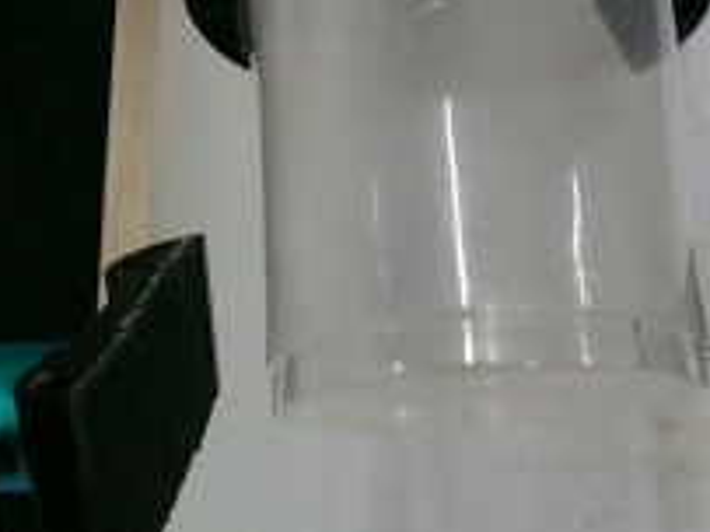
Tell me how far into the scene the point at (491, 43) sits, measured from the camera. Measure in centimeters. Looks like 10.3 centimeters.
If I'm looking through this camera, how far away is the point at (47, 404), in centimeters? Roughly 7.2 centimeters.
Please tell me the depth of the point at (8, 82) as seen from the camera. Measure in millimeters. Somewhere near 391 millimeters.
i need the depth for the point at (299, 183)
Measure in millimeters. The point at (299, 183) sits about 110 millimeters away.
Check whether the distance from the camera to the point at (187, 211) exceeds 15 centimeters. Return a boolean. True
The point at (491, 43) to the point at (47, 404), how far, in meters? Looks like 0.071 meters.
